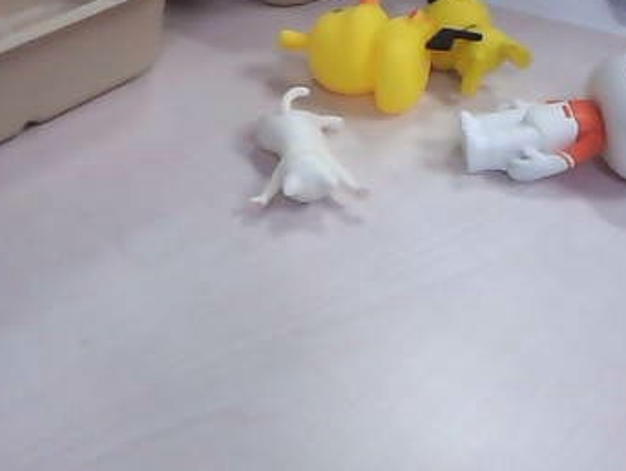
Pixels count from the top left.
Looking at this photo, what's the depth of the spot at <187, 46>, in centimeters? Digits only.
37.6
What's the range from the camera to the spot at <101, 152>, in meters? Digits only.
0.316
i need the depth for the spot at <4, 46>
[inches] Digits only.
11.1
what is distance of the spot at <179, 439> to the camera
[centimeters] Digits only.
22.3
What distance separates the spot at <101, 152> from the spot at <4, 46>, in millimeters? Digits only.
53
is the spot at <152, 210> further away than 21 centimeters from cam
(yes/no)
yes
